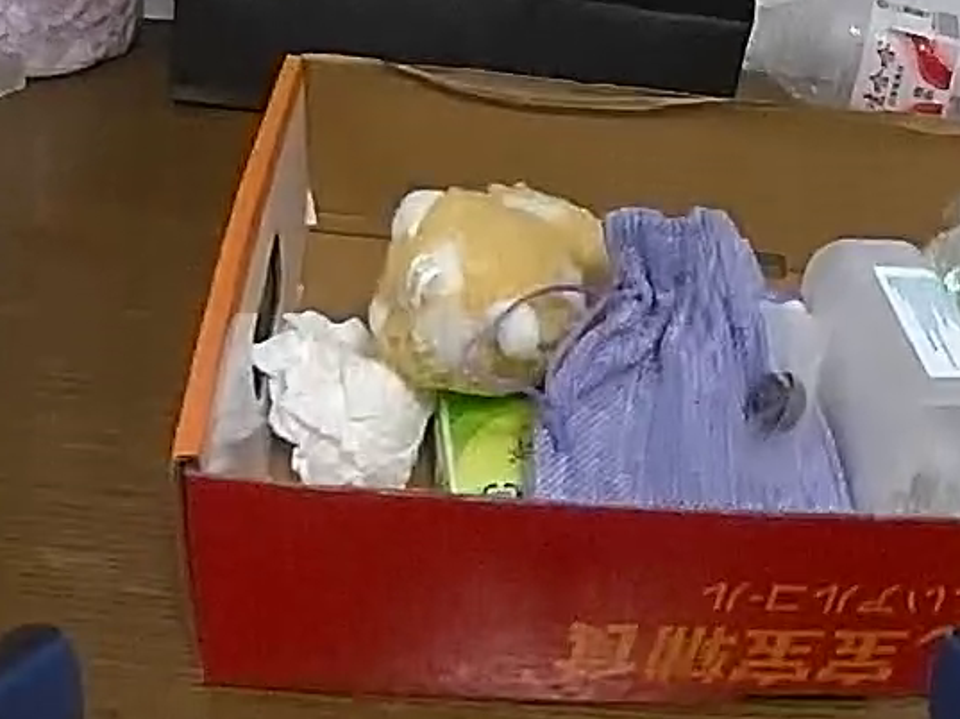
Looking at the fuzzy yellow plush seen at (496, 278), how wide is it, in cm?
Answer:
About 6.1 centimeters.
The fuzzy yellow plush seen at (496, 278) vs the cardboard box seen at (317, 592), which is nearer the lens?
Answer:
The cardboard box is closer.
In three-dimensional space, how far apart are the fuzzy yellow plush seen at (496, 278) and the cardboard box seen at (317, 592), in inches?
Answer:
It comes to 4.0 inches.
